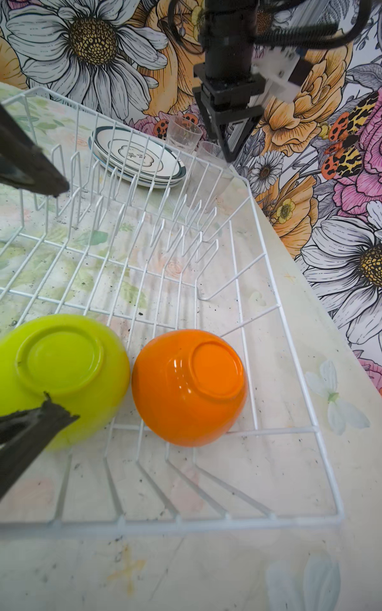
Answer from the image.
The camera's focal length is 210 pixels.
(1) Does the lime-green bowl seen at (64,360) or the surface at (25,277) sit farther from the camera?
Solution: the surface at (25,277)
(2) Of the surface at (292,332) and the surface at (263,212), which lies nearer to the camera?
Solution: the surface at (292,332)
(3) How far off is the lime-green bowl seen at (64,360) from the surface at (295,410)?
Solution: about 28.9cm
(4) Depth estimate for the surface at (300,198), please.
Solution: about 55.4cm
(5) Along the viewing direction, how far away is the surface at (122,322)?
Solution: about 27.5cm
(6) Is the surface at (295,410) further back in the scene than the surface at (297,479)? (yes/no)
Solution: yes
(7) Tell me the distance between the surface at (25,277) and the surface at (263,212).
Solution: about 59.4cm
